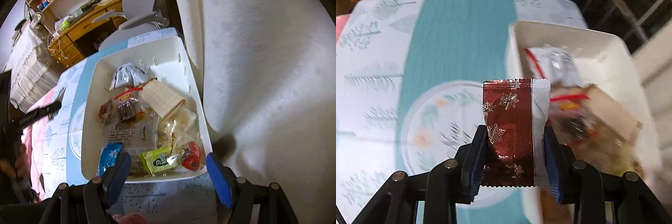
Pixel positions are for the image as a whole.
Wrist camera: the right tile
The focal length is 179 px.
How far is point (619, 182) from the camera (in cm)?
6.2
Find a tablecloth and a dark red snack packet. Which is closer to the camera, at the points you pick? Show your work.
Tablecloth: at (455, 52), depth ≈ 32.5 cm
Dark red snack packet: at (511, 130), depth ≈ 10.1 cm
Compare the depths: 10.1 < 32.5
Closer to the camera: dark red snack packet
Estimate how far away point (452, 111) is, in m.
0.277
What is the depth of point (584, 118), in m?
0.263
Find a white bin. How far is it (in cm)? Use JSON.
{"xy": [571, 34], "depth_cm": 30.8}
